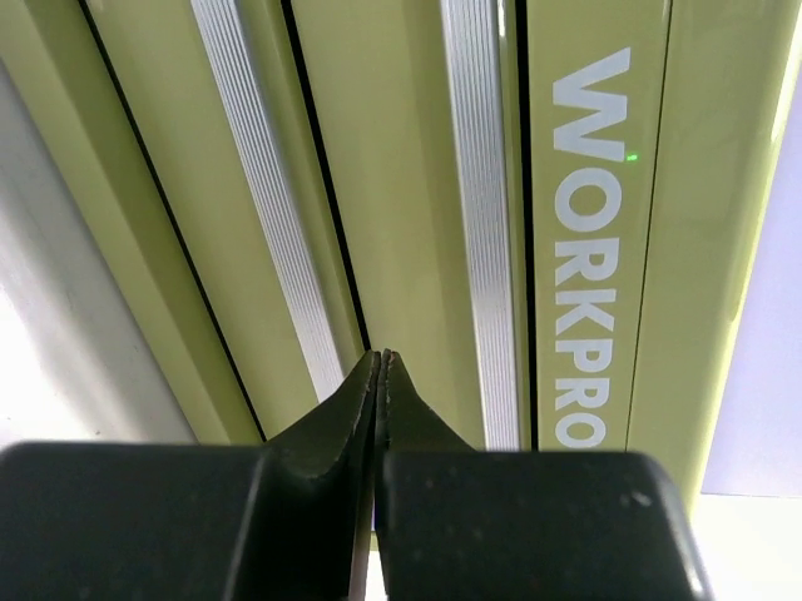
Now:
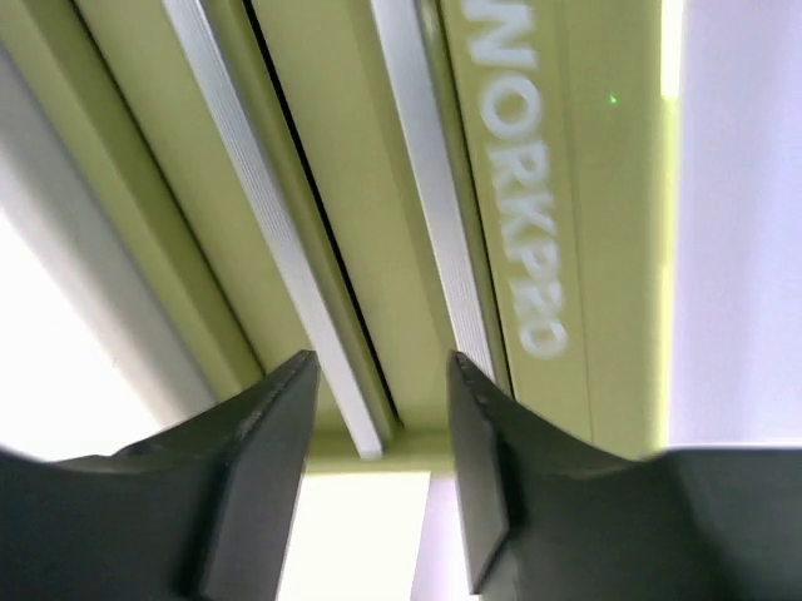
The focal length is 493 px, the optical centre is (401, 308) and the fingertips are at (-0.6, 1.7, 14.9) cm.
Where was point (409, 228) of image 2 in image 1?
[445, 311]
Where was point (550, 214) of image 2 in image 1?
[611, 310]
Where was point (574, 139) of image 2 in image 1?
[652, 239]
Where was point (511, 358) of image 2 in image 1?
[542, 448]
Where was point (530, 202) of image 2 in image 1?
[591, 296]
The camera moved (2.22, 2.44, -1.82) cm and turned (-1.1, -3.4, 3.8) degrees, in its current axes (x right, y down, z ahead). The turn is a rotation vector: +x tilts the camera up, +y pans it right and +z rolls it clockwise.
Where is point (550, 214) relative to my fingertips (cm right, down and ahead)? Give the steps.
In image 1: (611, 310)
Lens distortion: small
Without the rotation = (611, 310) rotated by (1.1, 3.4, -3.8) degrees = (646, 285)
Disparity in x = 646 - 550 = 96 px
Pixels from centre = 646 - 401 = 245 px
Depth = (focal length * move right - pixels from centre * move ahead) / disparity = (493 * 2.22 - 245 * (-1.82)) / 96 = (1094.46 - (-445.9)) / 96 = 1540.36 / 96 = 16.0 cm
Right of the camera = (x - centre x) * depth / focal length = (550 - 401) * 16.0 / 493 = 4.8 cm
Down from the camera = (y - centre y) * depth / focal length = (214 - 308) * 16.0 / 493 = -3.1 cm
Offset = (right, down, depth) - fingertips = (4.8, -3.1, 16.0) - (-0.6, 1.7, 14.9) = (5.4, -4.8, 1.1) cm
Would closing now pinch that exact spot? no
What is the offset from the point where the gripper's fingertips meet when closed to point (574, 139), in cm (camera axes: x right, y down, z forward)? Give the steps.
In image 1: (652, 239)
Lens distortion: small
Without the rotation = (652, 239) rotated by (1.1, 3.4, -3.8) degrees = (685, 209)
Disparity in x = 685 - 574 = 111 px
Pixels from centre = 685 - 401 = 284 px
Depth = (focal length * move right - pixels from centre * move ahead) / disparity = (493 * 2.22 - 284 * (-1.82)) / 111 = (1094.46 - (-516.88)) / 111 = 1611.34 / 111 = 14.5 cm
Right of the camera = (x - centre x) * depth / focal length = (574 - 401) * 14.5 / 493 = 5.1 cm
Down from the camera = (y - centre y) * depth / focal length = (139 - 308) * 14.5 / 493 = -5.0 cm
Offset = (right, down, depth) - fingertips = (5.1, -5.0, 14.5) - (-0.6, 1.7, 14.9) = (5.7, -6.7, -0.4) cm
Would closing now pinch that exact spot? no
